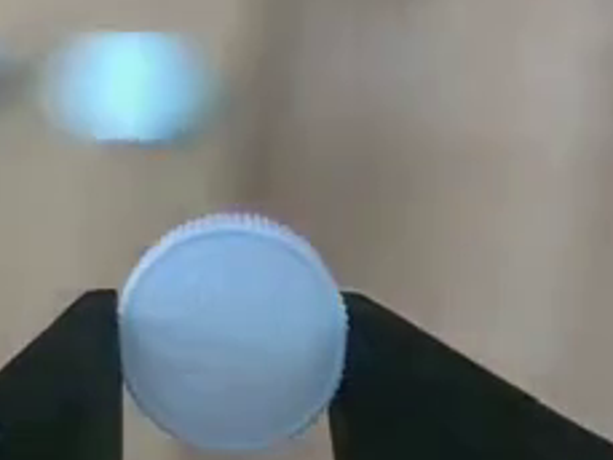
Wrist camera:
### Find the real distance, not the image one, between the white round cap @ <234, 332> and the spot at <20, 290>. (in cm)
Looks like 18.3 centimetres.

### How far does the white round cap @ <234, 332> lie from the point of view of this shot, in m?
It's about 0.099 metres away.

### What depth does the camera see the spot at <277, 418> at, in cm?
It's roughly 9.9 centimetres from the lens.

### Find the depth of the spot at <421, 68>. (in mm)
About 301 millimetres.

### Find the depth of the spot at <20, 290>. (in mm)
Maybe 262 millimetres.

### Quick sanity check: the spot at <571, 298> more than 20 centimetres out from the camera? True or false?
True

